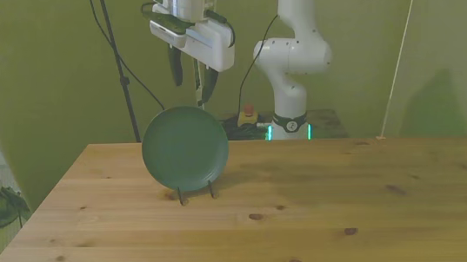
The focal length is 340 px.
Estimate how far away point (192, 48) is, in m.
0.650
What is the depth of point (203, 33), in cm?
60.9
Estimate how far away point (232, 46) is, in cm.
61.8
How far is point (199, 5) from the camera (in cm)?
58.3
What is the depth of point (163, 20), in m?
0.672
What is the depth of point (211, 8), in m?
0.603
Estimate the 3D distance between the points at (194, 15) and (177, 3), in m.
0.033
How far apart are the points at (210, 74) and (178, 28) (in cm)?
10.4
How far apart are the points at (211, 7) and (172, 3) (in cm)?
6.8
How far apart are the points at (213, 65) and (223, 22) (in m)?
0.081
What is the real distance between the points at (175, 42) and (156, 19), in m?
0.060
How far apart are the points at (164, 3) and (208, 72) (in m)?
0.141
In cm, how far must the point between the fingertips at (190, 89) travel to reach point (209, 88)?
6.0
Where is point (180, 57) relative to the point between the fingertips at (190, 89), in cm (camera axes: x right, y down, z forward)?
-1.9, -6.4, -2.2
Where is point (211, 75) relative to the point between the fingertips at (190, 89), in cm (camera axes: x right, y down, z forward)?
5.2, -1.4, -7.0
